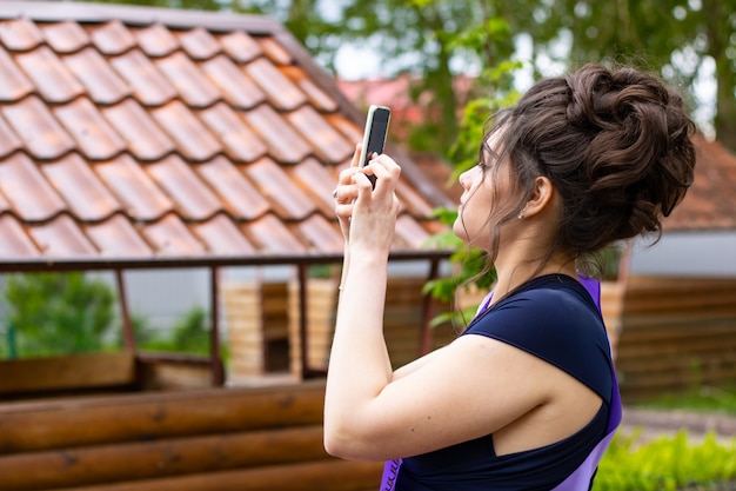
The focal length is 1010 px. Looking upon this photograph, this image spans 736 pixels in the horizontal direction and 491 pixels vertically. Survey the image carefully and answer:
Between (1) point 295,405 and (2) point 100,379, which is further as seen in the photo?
(2) point 100,379

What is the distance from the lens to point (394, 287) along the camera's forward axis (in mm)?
13414

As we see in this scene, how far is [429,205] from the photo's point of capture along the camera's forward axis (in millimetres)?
4625

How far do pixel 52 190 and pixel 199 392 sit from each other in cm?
117

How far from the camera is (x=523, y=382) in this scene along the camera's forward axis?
1537 millimetres

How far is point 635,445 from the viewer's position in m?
9.34

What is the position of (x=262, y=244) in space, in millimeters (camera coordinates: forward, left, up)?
(4004, 419, 5)

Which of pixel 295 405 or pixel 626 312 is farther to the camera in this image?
pixel 626 312

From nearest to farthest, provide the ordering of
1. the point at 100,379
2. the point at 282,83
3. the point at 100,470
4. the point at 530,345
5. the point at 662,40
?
1. the point at 530,345
2. the point at 100,470
3. the point at 282,83
4. the point at 100,379
5. the point at 662,40

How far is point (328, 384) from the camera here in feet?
5.23

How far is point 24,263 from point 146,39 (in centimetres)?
195

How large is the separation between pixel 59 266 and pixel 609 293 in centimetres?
965

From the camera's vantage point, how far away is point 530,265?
5.57 ft

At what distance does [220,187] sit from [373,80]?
11.7m

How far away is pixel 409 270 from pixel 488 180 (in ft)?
50.5

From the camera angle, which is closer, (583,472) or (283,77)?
(583,472)

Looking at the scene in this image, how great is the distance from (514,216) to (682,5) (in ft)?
34.5

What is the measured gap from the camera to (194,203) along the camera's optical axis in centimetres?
415

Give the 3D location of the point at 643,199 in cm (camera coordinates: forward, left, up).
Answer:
(166, -46, 8)

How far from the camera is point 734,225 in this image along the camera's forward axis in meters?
11.9

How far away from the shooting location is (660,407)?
12297mm

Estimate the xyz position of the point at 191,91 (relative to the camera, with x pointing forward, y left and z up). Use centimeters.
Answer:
(482, 85, 74)

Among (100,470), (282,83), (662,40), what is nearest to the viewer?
(100,470)
